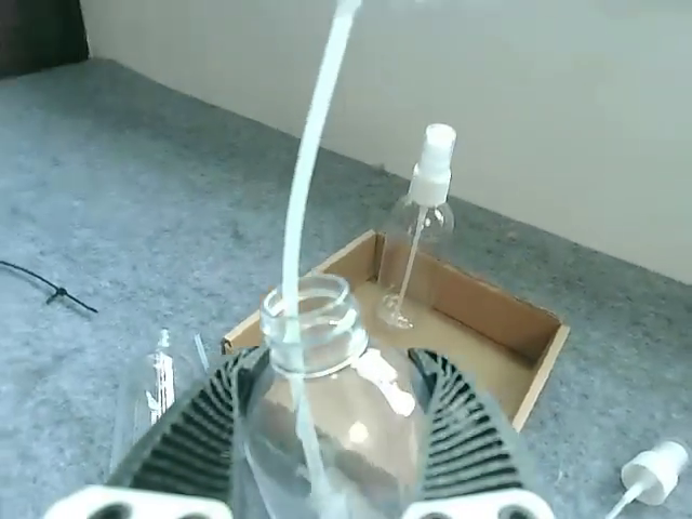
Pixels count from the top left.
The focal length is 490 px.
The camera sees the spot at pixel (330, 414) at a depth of 99 millimeters.
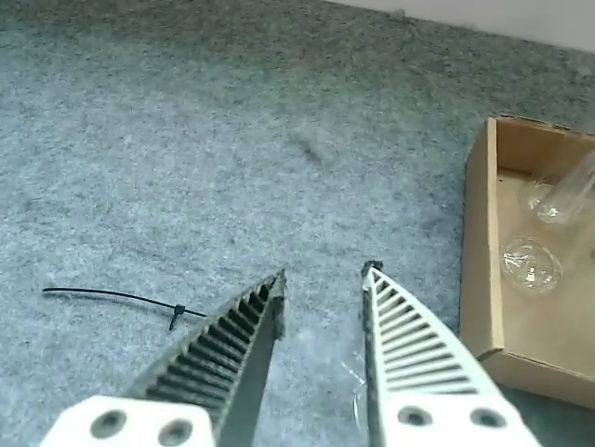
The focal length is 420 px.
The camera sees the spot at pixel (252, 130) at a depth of 299 millimeters.
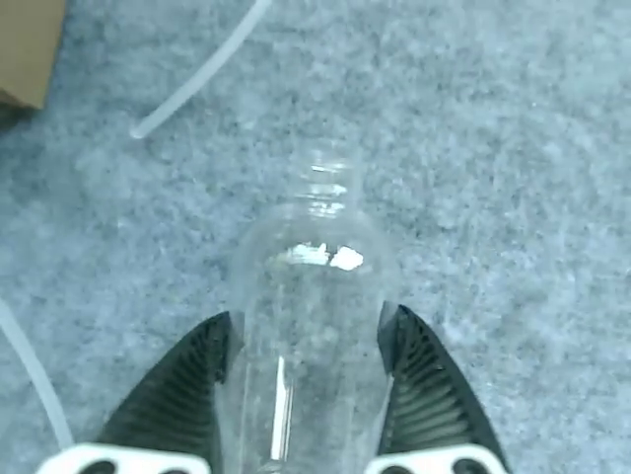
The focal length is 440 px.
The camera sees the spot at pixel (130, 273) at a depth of 140 millimeters.
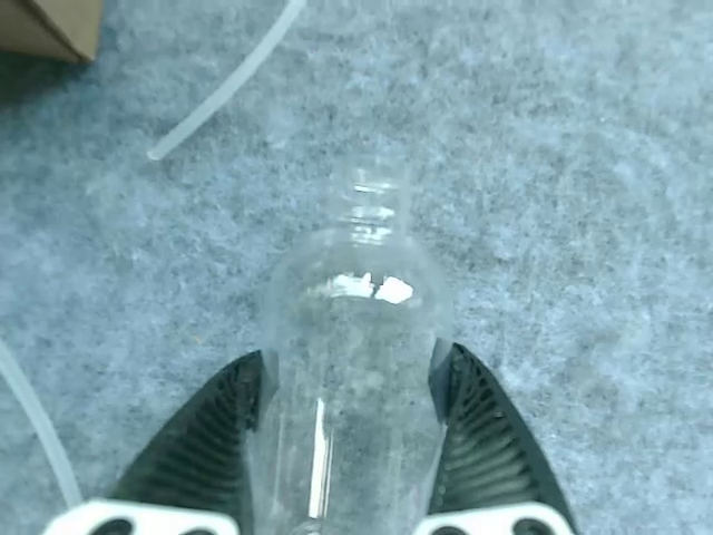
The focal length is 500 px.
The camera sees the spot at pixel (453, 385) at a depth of 115 millimeters.
